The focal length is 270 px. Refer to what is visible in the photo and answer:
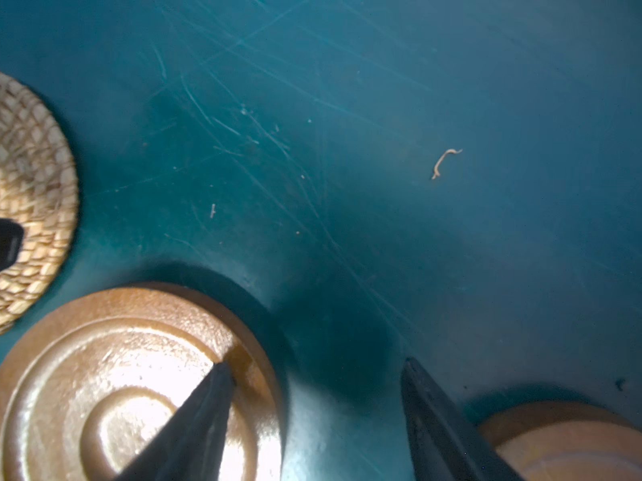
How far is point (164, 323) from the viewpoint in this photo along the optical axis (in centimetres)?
9.4

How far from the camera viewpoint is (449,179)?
11.0cm

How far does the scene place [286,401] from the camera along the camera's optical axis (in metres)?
0.11

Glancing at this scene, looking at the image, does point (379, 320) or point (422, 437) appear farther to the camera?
point (379, 320)

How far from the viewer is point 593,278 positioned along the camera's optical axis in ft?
0.37

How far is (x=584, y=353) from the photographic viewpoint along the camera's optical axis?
0.11m

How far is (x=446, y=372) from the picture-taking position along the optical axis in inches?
4.31

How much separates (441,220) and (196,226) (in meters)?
0.10

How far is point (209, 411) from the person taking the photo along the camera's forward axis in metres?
0.07

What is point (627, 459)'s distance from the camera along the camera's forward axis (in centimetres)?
10.0

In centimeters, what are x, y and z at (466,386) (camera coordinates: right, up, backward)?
(5.6, -5.3, -11.0)

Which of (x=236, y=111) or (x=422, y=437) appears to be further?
(x=236, y=111)

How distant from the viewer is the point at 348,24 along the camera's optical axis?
0.355ft

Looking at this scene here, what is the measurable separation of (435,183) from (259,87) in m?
0.08

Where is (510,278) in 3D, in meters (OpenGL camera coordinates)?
(0.074, -0.014, -0.110)

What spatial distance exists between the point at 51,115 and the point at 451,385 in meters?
0.19

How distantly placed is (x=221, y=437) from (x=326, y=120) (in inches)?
4.29

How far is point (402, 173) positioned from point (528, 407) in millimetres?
95

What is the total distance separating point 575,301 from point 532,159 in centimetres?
5.5

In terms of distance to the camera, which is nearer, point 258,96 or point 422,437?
point 422,437

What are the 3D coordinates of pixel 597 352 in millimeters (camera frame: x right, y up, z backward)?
(107, -40, -112)
